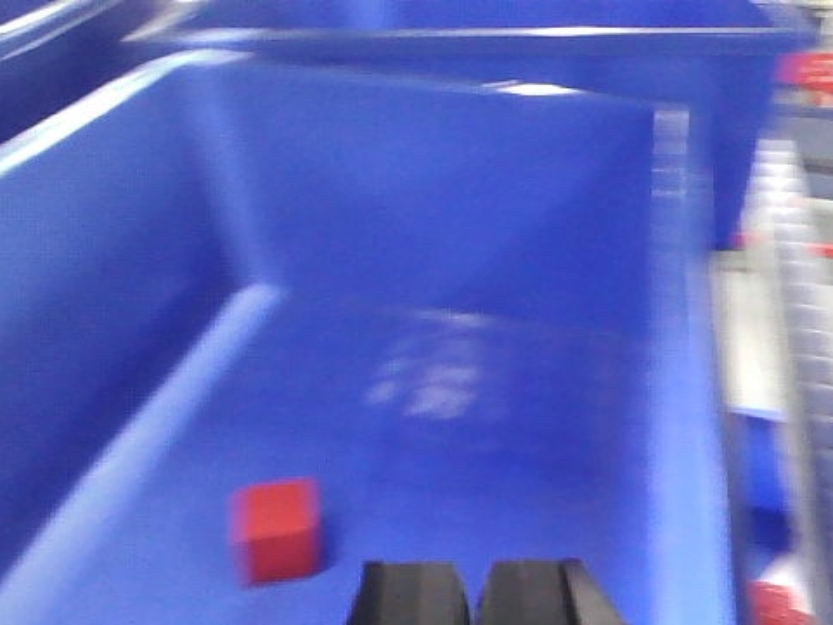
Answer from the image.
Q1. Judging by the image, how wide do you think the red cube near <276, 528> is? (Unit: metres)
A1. Roughly 0.042m.

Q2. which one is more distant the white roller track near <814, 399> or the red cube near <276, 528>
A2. The farther one is the white roller track.

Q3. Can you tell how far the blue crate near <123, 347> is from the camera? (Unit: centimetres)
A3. 53.3cm.

